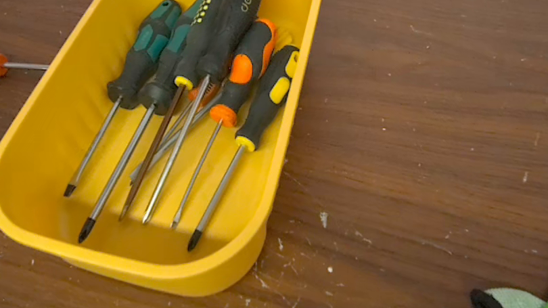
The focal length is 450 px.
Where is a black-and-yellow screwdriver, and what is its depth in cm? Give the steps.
Position in the image: (258, 126)
Endpoints: (194, 248), (294, 47)
Apparent span = sqrt((294 - 194)**2 + (248 - 47)**2) = 225 px
Physical span ~ 15.1 cm
Distance from the camera = focal length * physical span / apparent span = 450 * 15.1 / 225 = 30.2 cm
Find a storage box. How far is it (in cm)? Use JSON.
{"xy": [123, 3], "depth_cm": 37.5}
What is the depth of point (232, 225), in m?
0.293
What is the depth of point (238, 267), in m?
0.240
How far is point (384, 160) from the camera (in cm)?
30.9
